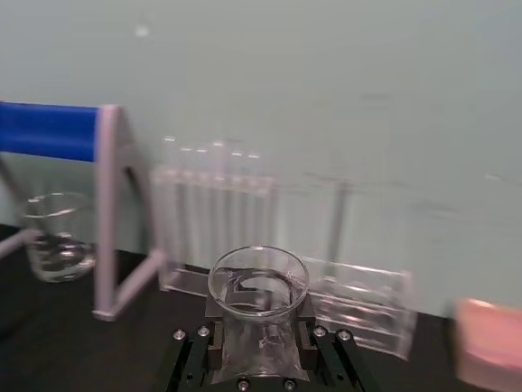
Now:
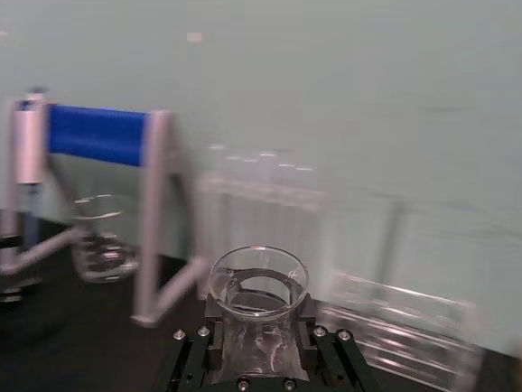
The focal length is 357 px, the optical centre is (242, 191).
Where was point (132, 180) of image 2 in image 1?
[86, 176]
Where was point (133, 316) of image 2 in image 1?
[94, 311]
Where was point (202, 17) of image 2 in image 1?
[149, 11]
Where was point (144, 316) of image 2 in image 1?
[105, 310]
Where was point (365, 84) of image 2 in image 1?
[307, 75]
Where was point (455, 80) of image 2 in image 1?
[386, 71]
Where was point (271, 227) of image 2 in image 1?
[227, 215]
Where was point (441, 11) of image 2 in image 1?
[370, 7]
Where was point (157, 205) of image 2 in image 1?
[112, 199]
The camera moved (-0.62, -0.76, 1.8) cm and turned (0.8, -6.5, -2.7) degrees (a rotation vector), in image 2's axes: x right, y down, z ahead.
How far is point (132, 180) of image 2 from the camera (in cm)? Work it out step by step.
In image 1: (86, 176)
Lens distortion: small
With the camera's turn undone = (86, 176) rotated by (-0.8, 6.5, 2.7) degrees = (133, 175)
Disparity in y = 175 − 180 = -5 px, too small to triangulate
Estimated depth ≈ 60.9 cm
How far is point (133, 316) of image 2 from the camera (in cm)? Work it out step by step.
In image 1: (94, 311)
Lens distortion: small
With the camera's turn undone = (94, 311) rotated by (-0.8, 6.5, 2.7) degrees = (134, 306)
Disparity in y = 306 − 316 = -10 px
Pixels from centre = 306 − 191 = 115 px
Depth = (focal length × move down − pixels from centre × move ahead) ÷ disparity = (357 × (-0.76) − 115 × 1.8) ÷ (-10) = (-271.32 − 207) ÷ (-10) = -478.32 ÷ (-10) = 47.8 cm
